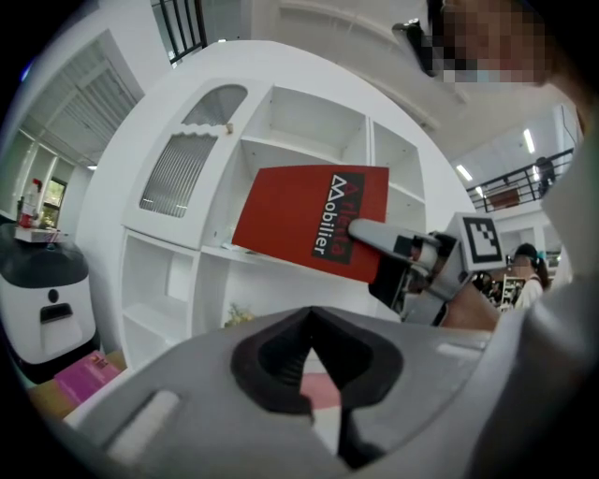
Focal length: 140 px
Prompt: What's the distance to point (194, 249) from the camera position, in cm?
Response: 28.0 centimetres

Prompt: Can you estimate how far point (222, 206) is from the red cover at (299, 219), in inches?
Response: 10.9 inches

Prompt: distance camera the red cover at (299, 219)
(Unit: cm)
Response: 20.1 centimetres

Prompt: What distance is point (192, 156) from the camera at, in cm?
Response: 30.1 centimetres

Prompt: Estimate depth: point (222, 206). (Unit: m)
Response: 0.356 metres

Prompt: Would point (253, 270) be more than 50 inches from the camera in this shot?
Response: no

